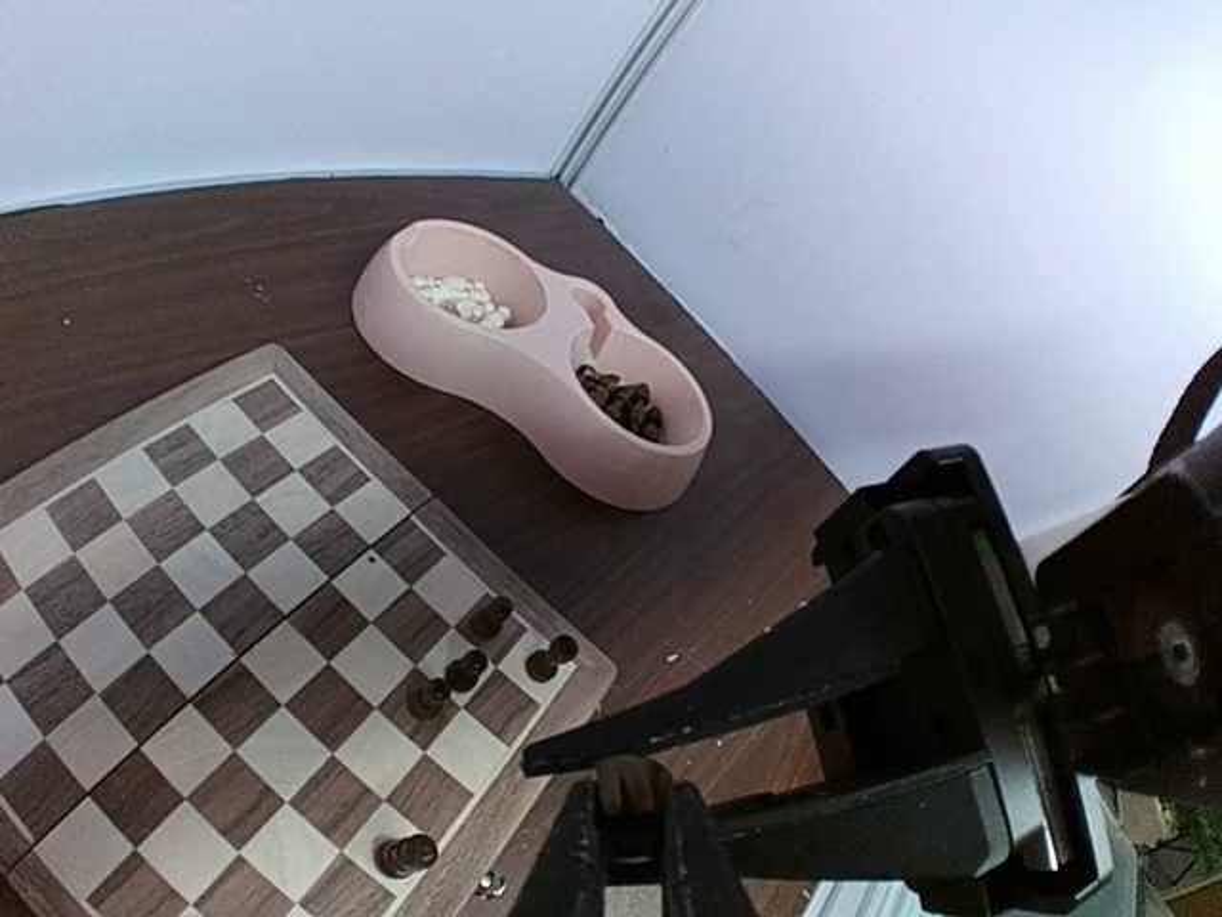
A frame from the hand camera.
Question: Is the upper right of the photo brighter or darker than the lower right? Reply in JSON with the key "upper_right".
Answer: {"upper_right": "brighter"}

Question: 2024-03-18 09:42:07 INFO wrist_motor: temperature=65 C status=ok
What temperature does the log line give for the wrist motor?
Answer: 65 C

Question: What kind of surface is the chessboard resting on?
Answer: A dark brown wood-grain surface

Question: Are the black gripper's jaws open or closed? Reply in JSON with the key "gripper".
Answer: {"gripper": "open"}

Question: Compute the real length of the pink bowl at pixel (x=478, y=383). In inches, please. Number only.
Answer: 11.3

